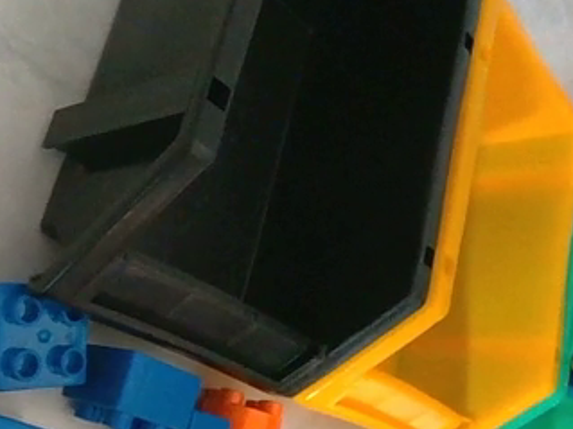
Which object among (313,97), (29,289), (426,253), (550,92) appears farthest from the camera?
(550,92)

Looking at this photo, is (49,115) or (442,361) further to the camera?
(442,361)

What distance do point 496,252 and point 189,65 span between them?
23.3 cm

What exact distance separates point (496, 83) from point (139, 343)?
207 millimetres

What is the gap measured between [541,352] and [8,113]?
25.7 centimetres

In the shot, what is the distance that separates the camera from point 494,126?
1.261 ft

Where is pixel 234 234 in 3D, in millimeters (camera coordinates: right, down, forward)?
(-22, 8, 292)

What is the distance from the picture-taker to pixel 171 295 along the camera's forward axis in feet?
0.693

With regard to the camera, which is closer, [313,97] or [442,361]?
[313,97]

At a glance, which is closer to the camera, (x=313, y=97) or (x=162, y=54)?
(x=162, y=54)

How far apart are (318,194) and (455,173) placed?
0.175 feet

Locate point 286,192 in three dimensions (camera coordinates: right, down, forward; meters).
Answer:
(-0.001, -0.009, 0.305)

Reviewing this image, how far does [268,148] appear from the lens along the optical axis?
312 mm

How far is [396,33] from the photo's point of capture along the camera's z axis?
0.309 metres

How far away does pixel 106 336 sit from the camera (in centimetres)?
24.2

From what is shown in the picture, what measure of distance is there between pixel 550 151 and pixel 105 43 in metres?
0.239

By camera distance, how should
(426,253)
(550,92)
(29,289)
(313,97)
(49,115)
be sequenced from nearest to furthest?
(29,289)
(49,115)
(426,253)
(313,97)
(550,92)

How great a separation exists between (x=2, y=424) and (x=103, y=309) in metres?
0.044

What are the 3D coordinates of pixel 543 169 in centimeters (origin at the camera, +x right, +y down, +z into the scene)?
(12.8, -2.2, 38.2)

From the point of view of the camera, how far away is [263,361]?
0.253 meters

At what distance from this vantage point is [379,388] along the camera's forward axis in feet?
0.952

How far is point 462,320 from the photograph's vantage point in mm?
368

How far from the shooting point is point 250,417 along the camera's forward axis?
0.256 meters
